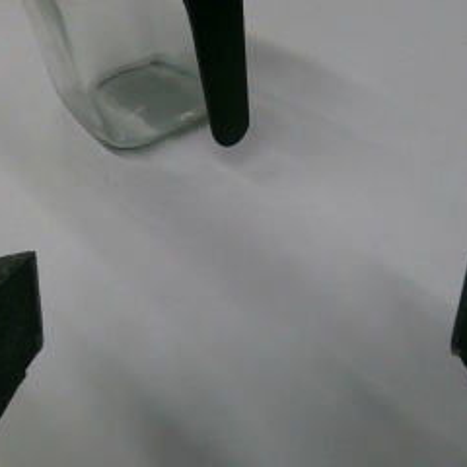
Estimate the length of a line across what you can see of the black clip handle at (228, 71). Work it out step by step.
Actual span ≈ 1.5 cm
Edge pixels: (201, 73), (245, 70)
Apparent span = √((245 − 201)² + (73 − 70)²) = 44 px
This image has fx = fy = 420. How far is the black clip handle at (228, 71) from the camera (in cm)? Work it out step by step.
Depth = focal length × actual span / apparent span = 420 × 1.5 / 44 = 14.3 cm
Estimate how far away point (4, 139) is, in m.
0.196
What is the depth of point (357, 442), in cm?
11.0
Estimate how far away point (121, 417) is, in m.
0.119
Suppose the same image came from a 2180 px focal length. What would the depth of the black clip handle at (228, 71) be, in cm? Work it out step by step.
Depth = focal length × actual span / apparent span = 2180 × 1.5 / 44 = 74.3 cm
